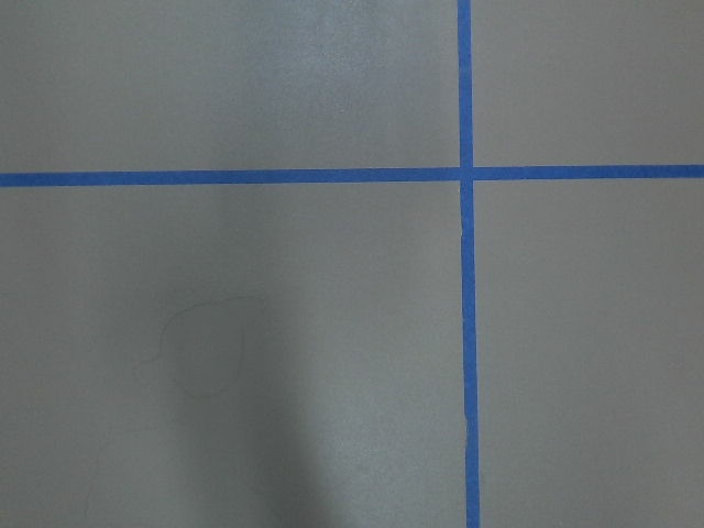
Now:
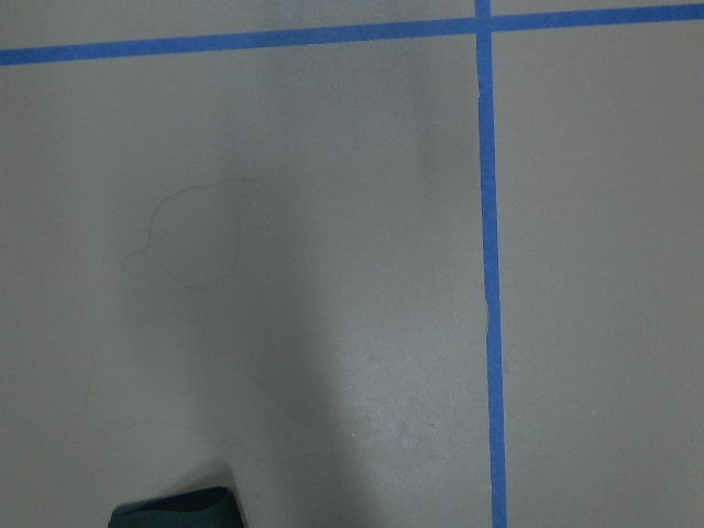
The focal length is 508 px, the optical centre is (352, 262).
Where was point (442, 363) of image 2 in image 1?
[425, 474]
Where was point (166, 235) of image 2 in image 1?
[174, 347]
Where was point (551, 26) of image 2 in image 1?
[524, 178]
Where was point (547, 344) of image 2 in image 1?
[520, 458]
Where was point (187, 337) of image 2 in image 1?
[187, 443]
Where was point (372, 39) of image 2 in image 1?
[369, 181]
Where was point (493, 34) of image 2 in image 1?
[474, 182]
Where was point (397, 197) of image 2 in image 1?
[388, 320]
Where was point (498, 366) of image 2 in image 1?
[476, 478]
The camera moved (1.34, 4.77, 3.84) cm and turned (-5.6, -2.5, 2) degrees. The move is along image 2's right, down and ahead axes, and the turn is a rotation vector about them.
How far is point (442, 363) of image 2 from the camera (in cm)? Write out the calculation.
In image 1: (425, 474)
Lens distortion: small
Without the rotation = (425, 474) rotated by (5.6, 2.5, -2) degrees = (451, 416)
Parallax in y = 416 − 363 = 53 px
Pixels from centre = 416 − 262 = 154 px
Depth = (focal length × move down − pixels from centre × move ahead) ÷ parallax = (508 × 4.77 − 154 × 3.84) ÷ 53 = (2423.16 − 591.36) ÷ 53 = 1831.8 ÷ 53 = 34.6 cm
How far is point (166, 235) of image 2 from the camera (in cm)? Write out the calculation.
In image 1: (174, 347)
Lens distortion: small
Without the rotation = (174, 347) rotated by (5.6, 2.5, -2) degrees = (203, 301)
Parallax in y = 301 − 235 = 66 px
Pixels from centre = 301 − 262 = 39 px
Depth = (focal length × move down − pixels from centre × move ahead) ÷ parallax = (508 × 4.77 − 39 × 3.84) ÷ 66 = (2423.16 − 149.76) ÷ 66 = 2273.4 ÷ 66 = 34.4 cm
